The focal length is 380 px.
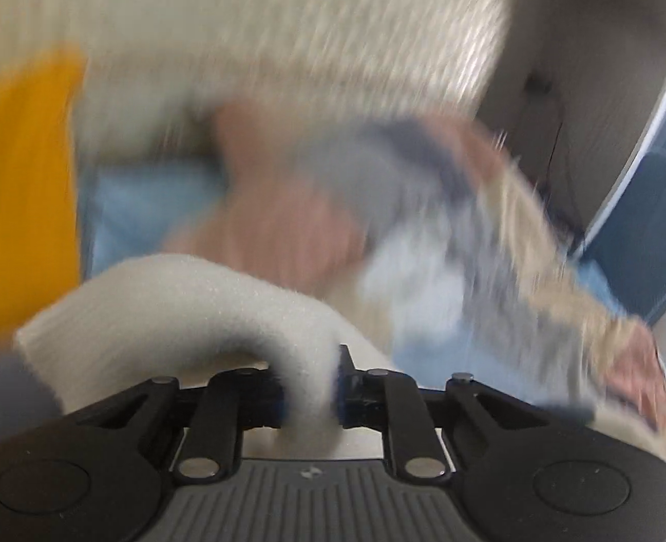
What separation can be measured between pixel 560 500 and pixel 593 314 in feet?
2.05

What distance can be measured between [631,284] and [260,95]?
1332 millimetres

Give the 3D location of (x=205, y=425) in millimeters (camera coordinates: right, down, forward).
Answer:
(-26, 32, 73)

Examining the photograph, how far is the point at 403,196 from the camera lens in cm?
45.3

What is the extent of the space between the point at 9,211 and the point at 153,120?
0.926 feet

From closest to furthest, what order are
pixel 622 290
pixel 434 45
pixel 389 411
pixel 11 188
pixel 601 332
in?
1. pixel 389 411
2. pixel 11 188
3. pixel 601 332
4. pixel 434 45
5. pixel 622 290

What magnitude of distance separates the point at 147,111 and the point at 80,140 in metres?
0.11

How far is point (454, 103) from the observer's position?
90.9cm

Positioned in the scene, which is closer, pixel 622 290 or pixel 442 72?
pixel 442 72

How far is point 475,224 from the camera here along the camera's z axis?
0.55 m

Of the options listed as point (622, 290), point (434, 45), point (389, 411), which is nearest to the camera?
point (389, 411)

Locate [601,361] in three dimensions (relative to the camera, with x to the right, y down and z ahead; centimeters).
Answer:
(40.9, 13.8, 47.3)

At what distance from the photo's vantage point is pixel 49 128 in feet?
1.02

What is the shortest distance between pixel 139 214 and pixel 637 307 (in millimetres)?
1489

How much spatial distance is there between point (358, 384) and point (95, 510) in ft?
0.24

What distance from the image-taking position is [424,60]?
75.4 cm

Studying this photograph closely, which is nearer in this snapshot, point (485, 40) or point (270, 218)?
point (270, 218)

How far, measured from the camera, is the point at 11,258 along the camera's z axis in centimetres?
25.7

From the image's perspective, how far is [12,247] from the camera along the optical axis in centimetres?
26.1

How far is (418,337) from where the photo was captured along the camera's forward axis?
396 mm

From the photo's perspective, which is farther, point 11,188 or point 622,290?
point 622,290

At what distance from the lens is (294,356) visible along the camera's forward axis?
0.10 m

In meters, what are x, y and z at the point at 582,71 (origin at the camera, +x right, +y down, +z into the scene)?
(0.895, -0.696, 1.022)
